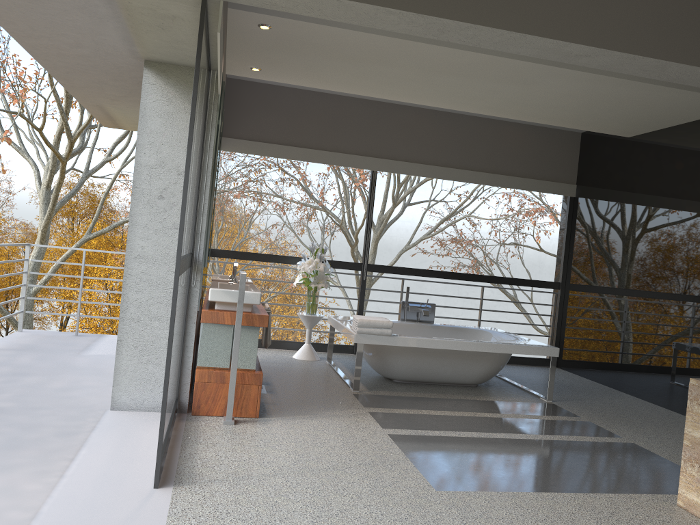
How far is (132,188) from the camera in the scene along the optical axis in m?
3.98

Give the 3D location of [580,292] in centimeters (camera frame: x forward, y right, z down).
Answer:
(739, 280, 44)

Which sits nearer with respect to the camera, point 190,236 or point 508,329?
point 190,236

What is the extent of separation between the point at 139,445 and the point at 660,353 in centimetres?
497

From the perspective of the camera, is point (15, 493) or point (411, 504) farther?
point (411, 504)

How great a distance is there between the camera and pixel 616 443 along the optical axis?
4.42 m

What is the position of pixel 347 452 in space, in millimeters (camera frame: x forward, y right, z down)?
(3612, -14, 1171)

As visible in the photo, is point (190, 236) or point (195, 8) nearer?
point (195, 8)

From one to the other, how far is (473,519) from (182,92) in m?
3.11

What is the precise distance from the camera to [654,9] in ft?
9.99

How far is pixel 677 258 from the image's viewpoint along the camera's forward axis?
19.3 feet

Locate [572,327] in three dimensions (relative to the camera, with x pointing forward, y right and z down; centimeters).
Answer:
(747, 274, 87)

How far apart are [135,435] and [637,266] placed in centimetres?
526

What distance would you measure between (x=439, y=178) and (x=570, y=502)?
468cm

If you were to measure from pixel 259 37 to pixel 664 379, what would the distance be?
4889mm

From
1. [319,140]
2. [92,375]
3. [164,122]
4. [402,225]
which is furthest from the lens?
[402,225]

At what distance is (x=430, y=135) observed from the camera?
7.27 m

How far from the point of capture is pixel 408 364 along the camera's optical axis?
221 inches

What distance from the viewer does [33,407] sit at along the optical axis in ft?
12.7

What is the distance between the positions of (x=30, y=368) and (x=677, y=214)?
603 cm

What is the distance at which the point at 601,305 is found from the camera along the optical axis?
6.95 m

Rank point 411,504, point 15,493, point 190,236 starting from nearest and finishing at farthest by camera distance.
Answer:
point 15,493, point 411,504, point 190,236

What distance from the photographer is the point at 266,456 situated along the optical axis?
3.42m
